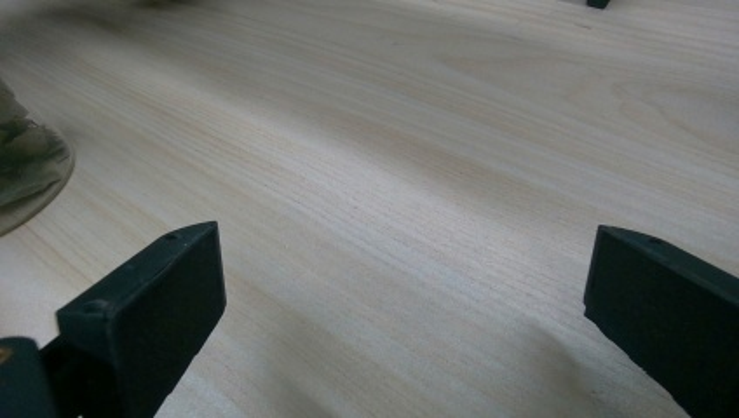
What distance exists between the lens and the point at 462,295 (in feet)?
0.37

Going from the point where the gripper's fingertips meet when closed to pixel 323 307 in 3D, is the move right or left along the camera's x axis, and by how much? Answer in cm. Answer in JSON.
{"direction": "left", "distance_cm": 2.3}

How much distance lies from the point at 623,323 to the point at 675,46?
164mm

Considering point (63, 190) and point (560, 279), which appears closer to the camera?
point (560, 279)

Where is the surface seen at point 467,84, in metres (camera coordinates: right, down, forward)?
(0.044, -0.055, 0.168)

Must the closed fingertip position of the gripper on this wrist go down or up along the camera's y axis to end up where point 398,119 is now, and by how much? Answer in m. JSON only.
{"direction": "up", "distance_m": 0.044}

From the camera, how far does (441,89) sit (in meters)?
0.17

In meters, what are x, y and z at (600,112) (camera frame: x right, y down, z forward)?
(0.094, -0.039, 0.153)

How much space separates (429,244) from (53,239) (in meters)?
0.14

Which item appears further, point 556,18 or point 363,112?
point 556,18

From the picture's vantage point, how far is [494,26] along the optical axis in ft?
0.63

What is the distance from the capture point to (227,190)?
0.14m

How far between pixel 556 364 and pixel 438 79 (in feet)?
0.41

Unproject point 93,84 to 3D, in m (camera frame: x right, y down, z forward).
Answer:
(-0.141, -0.064, 0.193)

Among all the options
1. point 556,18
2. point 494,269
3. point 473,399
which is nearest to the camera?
point 473,399

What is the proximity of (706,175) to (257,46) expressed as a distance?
0.20 meters

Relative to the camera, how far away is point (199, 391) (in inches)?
4.05

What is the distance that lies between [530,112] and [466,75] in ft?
0.12

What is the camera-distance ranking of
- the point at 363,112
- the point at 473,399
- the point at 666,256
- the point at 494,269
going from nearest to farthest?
the point at 666,256 < the point at 473,399 < the point at 494,269 < the point at 363,112

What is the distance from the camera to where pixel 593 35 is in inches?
7.19

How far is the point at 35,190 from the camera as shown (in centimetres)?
14.9

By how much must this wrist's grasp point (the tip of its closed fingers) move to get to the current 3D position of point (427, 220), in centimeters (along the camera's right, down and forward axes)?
(1.1, -0.3, 1.7)

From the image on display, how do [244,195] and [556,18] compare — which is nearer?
[244,195]

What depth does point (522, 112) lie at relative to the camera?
156mm

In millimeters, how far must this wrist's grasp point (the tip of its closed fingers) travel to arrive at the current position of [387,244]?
14

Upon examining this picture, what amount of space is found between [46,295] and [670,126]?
0.23 meters

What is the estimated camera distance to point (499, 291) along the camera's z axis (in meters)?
0.11
